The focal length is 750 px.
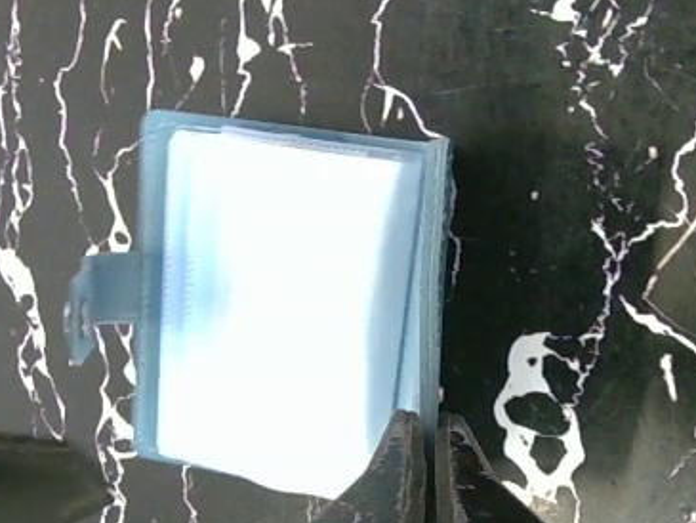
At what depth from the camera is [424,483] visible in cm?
10.4

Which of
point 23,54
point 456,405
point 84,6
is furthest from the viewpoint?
point 23,54

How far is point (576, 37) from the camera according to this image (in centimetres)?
17.6

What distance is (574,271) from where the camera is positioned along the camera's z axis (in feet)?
0.586

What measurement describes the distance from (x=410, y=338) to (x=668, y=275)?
67 mm

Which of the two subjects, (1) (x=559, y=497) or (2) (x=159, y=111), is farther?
(2) (x=159, y=111)

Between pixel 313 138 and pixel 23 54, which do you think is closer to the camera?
pixel 313 138

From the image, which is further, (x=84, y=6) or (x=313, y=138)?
(x=84, y=6)

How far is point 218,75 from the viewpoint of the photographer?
0.787 feet

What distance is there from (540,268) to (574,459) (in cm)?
4.9

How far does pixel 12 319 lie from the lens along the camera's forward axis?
1.023ft

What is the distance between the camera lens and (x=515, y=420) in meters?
0.190

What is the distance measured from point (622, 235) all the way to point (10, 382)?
0.254 m

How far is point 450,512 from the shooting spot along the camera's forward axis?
3.55 inches

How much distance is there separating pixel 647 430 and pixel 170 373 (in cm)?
14.3

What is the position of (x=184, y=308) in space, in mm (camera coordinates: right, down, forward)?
(-48, 14, 231)

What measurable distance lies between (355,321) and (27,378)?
0.171m

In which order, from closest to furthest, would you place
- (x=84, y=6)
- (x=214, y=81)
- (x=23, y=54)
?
1. (x=214, y=81)
2. (x=84, y=6)
3. (x=23, y=54)

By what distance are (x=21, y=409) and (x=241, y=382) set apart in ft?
0.445

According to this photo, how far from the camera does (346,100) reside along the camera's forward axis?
214 mm

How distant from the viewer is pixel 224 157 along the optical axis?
0.219 m

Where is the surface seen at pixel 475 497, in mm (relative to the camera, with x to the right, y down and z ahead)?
(17, 31, 95)

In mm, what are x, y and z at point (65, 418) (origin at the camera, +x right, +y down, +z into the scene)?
(-108, 61, 298)
